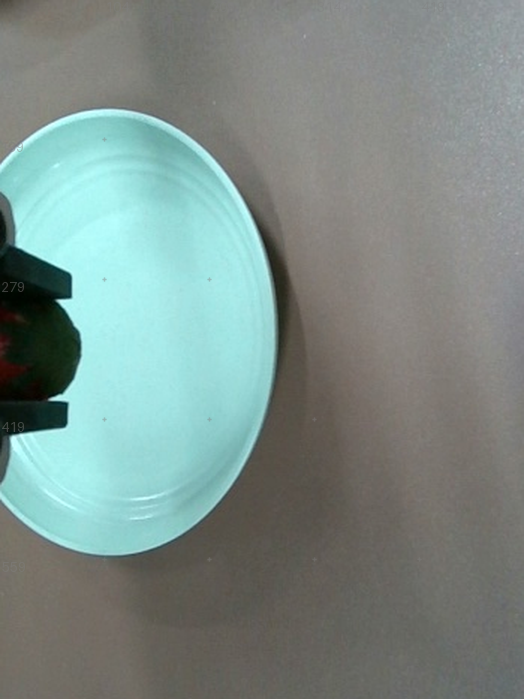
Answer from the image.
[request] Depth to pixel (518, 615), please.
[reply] The camera is 7.8 inches from pixel (518, 615).
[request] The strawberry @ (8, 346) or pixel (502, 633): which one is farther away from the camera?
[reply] The more distant is pixel (502, 633).
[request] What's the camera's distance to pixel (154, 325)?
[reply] Somewhere near 10.4 inches.
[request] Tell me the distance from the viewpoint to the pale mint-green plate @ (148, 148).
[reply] Roughly 10.0 inches from the viewpoint.
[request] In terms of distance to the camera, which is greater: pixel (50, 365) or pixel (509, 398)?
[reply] Pixel (509, 398), I'd say.
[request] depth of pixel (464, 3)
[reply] Approximately 8.2 inches.
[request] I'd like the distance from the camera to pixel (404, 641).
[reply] Roughly 8.5 inches from the viewpoint.
